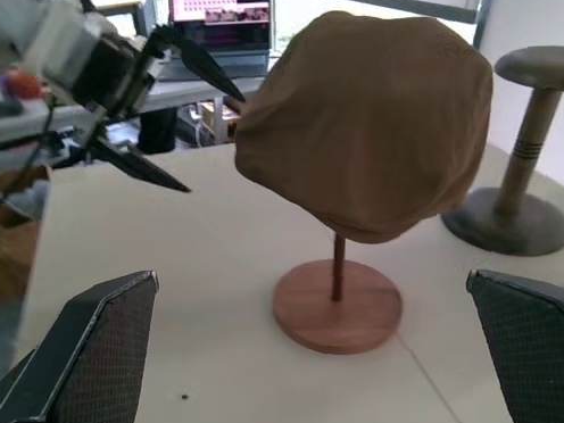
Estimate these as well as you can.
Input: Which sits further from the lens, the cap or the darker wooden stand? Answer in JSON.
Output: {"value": "darker wooden stand"}
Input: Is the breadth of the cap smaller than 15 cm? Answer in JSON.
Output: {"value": false}
